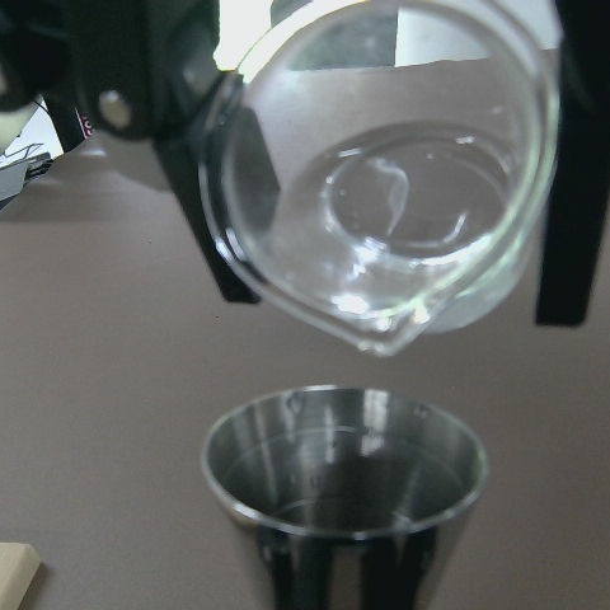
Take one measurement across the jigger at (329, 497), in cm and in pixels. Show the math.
Actual size: about 4.0 cm
Opposite edges: (216, 497), (479, 497)
Size in pixels = 479 - 216 = 263 px
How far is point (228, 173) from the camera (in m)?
0.106
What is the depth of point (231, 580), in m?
0.300
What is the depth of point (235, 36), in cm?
19.9
